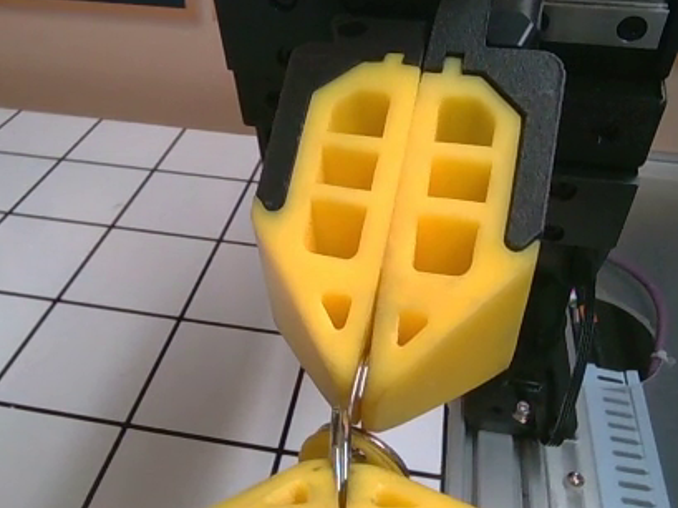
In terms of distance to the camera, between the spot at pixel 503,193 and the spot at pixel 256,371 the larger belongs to the spot at pixel 256,371.
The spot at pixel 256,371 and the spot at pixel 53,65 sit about 530 mm from each other.
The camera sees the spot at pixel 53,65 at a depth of 777 mm.
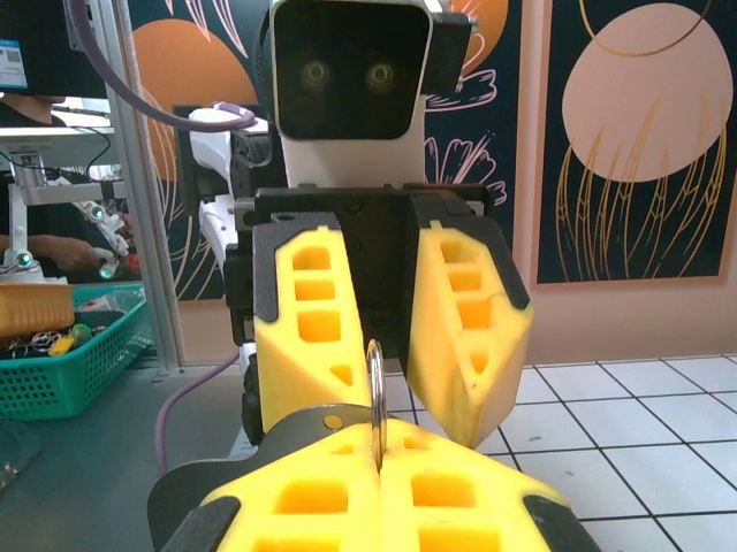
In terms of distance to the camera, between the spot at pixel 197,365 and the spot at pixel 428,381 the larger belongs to the spot at pixel 197,365.
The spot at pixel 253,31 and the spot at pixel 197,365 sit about 530 mm from each other.
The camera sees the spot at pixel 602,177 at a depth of 713 mm.
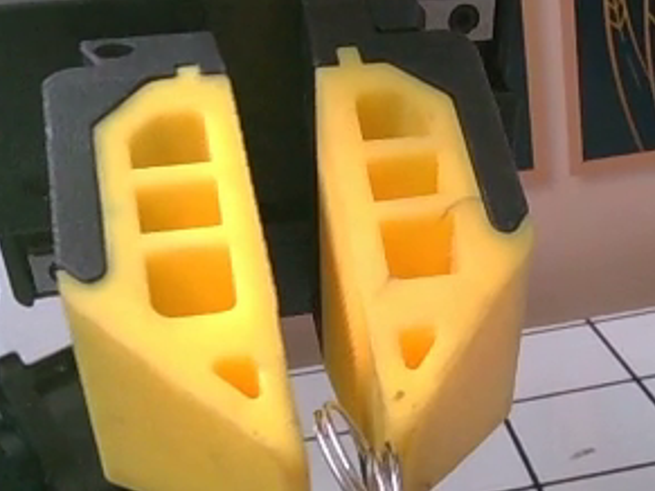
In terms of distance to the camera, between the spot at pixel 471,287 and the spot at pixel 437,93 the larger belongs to the spot at pixel 437,93.
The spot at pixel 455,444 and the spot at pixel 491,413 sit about 10 mm from each other.
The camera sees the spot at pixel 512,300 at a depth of 115 mm.
